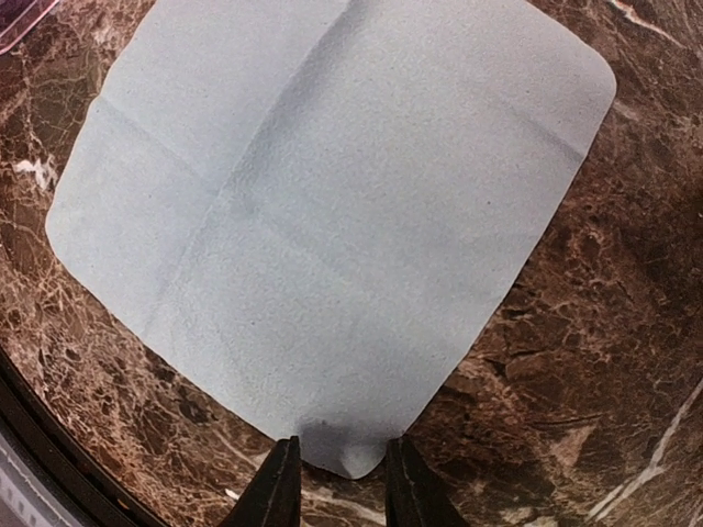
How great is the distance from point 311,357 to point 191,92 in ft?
0.259

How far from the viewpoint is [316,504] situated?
0.101m

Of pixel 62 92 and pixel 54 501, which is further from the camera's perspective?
pixel 54 501

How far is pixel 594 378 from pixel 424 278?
0.057 meters

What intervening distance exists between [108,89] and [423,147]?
0.097 metres

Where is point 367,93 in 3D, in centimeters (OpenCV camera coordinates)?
(0.6, -4.1, 8.5)

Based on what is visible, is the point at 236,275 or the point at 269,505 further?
the point at 236,275

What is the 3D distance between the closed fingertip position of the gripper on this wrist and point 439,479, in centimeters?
3.0

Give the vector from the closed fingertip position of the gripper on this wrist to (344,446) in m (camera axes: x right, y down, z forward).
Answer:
(0.000, -0.001, 0.003)

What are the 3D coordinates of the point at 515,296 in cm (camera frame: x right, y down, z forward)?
(4.3, 0.8, 8.5)

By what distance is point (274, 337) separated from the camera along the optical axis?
0.096m

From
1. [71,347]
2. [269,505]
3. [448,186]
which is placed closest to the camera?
[269,505]

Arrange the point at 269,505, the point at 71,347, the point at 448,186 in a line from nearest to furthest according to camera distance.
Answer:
the point at 269,505, the point at 448,186, the point at 71,347

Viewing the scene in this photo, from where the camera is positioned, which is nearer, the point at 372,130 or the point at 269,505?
the point at 269,505

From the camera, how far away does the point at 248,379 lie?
0.098 m

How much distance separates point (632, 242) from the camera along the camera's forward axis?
0.078 meters

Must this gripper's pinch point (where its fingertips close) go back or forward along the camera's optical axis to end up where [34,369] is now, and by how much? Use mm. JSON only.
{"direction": "forward", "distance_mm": 22}

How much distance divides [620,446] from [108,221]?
0.565 feet

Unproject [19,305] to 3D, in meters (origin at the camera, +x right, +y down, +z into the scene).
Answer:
(-0.130, 0.017, 0.113)

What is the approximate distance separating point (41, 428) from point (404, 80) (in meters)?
0.196

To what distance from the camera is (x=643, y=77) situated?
0.235 ft

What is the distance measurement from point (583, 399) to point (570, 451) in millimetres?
18

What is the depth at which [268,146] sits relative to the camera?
90 millimetres

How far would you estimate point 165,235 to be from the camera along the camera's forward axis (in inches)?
3.82

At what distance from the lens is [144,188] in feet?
0.317

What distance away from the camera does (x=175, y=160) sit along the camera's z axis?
94 mm

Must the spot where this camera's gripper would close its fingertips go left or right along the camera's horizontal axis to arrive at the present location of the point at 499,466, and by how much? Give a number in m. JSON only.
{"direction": "right", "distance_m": 0.045}
